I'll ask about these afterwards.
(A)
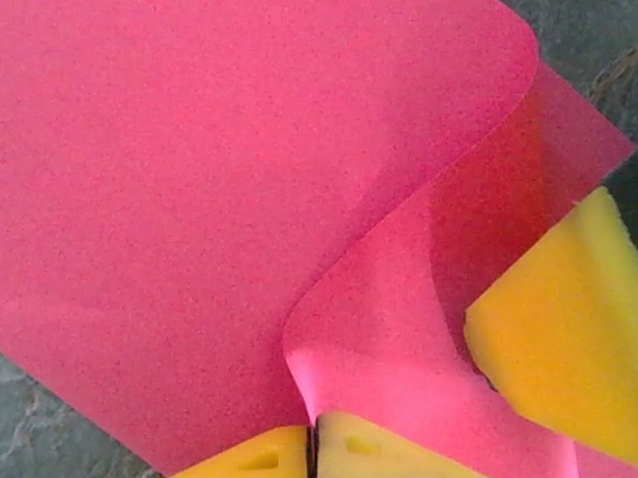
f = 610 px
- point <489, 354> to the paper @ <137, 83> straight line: 7 cm
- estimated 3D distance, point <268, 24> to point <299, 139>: 2 cm
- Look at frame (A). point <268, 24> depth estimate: 10 cm
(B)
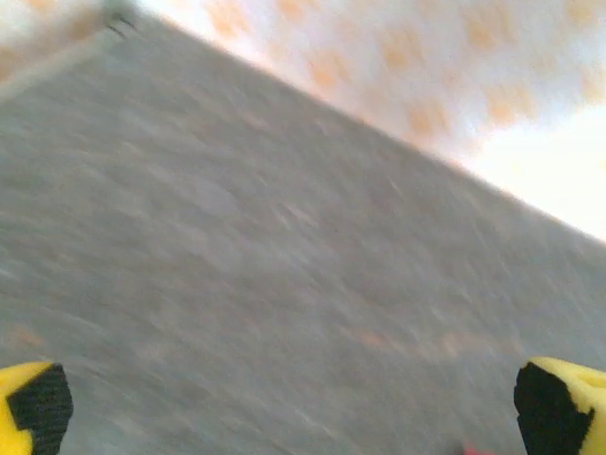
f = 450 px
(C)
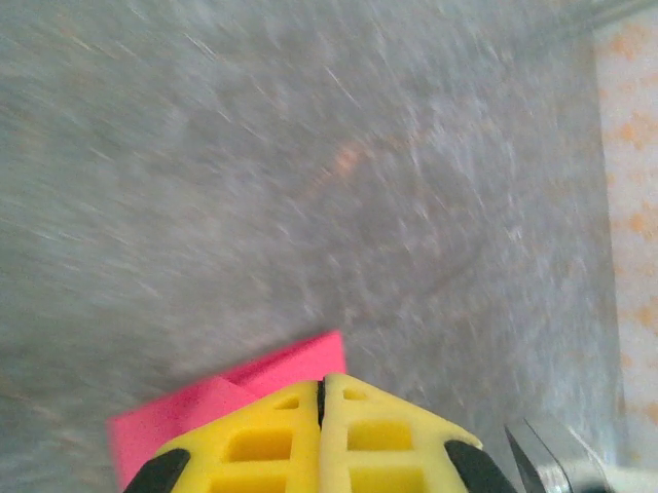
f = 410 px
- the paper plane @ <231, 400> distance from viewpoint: 14 cm
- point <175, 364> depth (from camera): 13 cm
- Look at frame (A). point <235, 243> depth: 10 cm
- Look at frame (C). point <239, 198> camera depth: 15 cm
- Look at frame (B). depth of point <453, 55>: 52 cm
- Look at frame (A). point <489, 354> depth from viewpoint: 9 cm
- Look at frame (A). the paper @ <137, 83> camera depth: 10 cm
